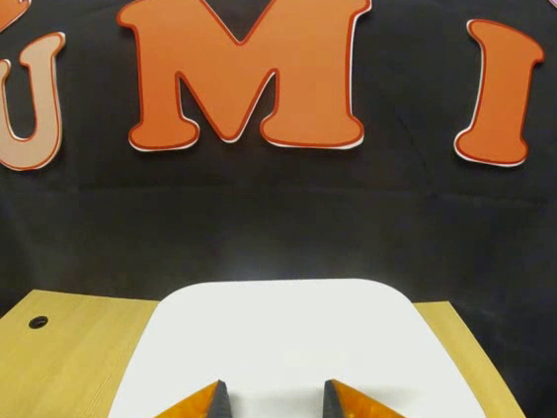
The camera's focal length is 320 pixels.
farther object (point (506, 332) | point (155, 142)): Point (506, 332).
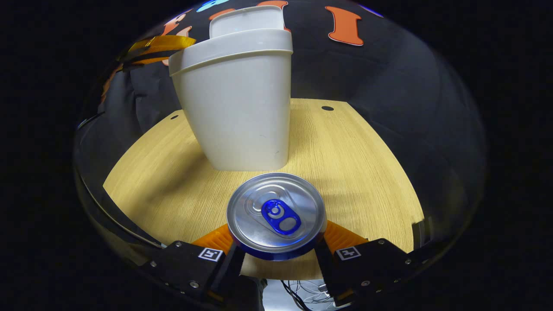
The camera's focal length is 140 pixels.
farther object (point (288, 66) | point (163, 142)): Point (163, 142).
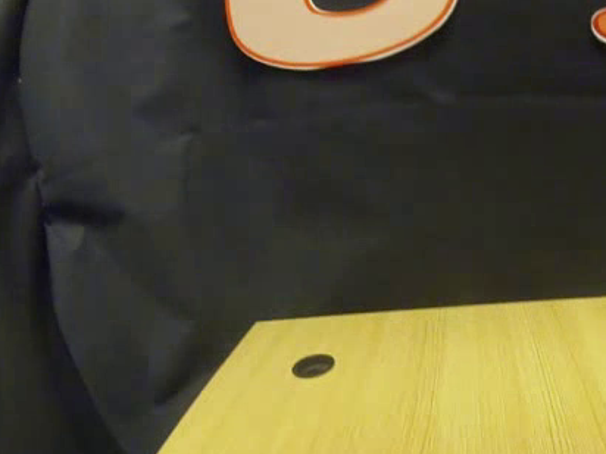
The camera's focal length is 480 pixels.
farther object (point (405, 375) | point (186, 375)): Point (186, 375).
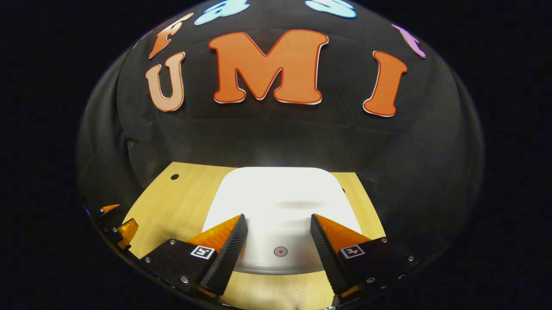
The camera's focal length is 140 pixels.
farther object (point (238, 222) | point (354, 126)): Point (354, 126).
